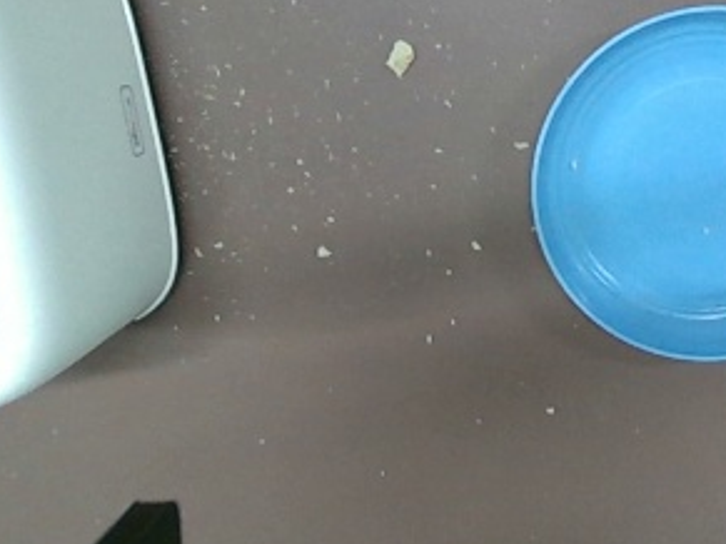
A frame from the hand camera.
* **depth reading for pixel 492,170:** 54.6 cm
* **more remote of pixel 101,355 and pixel 81,320:** pixel 101,355
* **camera-to-pixel 664,358 distance:** 55.8 cm
* **pixel 1,305/pixel 372,128 farther from lens:** pixel 372,128
* **pixel 305,178 camera depth:** 56.7 cm
* **Euclidean distance pixel 492,170 to pixel 1,305:** 25.7 cm
